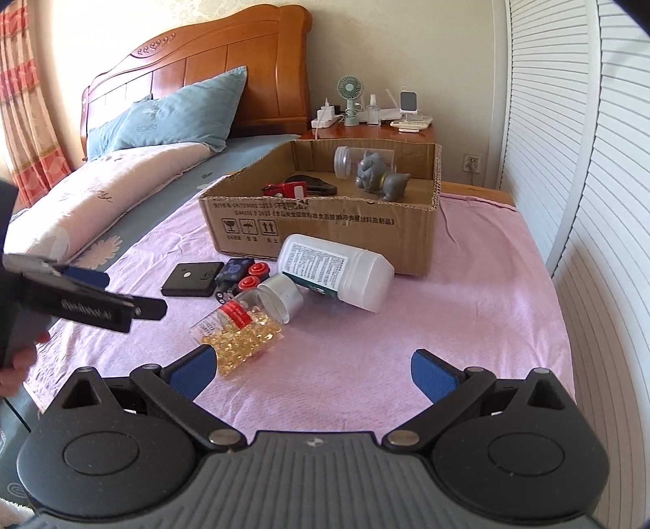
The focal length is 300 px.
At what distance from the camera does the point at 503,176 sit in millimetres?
1062

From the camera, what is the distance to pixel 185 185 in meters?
0.82

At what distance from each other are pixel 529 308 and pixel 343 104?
1210 millimetres

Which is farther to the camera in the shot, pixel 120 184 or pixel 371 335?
pixel 120 184

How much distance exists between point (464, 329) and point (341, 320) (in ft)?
0.35

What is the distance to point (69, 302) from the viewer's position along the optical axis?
0.14 meters

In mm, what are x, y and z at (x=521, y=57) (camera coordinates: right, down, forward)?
(730, -780, 654)

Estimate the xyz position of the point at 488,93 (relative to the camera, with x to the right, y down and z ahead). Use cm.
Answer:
(73.7, -78.6, 94.4)

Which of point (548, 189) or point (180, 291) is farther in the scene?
point (548, 189)

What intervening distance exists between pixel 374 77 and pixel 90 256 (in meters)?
1.24

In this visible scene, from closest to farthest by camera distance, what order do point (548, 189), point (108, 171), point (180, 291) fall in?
point (180, 291) < point (548, 189) < point (108, 171)

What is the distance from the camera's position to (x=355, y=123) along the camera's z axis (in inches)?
42.49

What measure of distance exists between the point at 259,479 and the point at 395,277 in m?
0.27

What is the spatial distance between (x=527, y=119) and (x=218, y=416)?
115.7 cm

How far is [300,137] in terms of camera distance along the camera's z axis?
1004mm

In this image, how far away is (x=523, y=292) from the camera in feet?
0.82

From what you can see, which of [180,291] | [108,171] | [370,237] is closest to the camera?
[370,237]

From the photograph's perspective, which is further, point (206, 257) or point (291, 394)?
point (206, 257)

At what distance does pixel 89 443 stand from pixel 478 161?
148.3cm

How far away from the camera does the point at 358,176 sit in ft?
1.29

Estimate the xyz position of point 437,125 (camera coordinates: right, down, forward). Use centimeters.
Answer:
(53.9, -67.3, 112.6)

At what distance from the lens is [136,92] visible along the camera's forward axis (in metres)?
1.27

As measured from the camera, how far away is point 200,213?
465 mm
